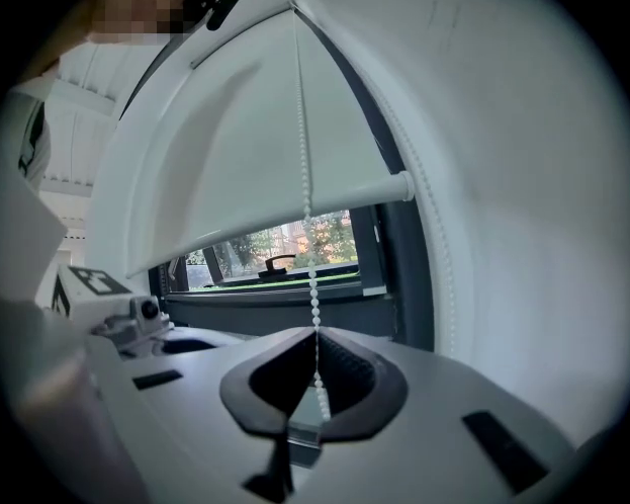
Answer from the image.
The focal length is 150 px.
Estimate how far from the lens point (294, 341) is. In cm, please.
9 centimetres
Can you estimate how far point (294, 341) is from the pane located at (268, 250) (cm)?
49 centimetres
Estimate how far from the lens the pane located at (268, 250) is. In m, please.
0.55 metres
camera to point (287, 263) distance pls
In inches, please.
21 inches
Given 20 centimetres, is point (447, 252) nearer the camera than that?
yes
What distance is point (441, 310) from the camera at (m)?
0.13 metres
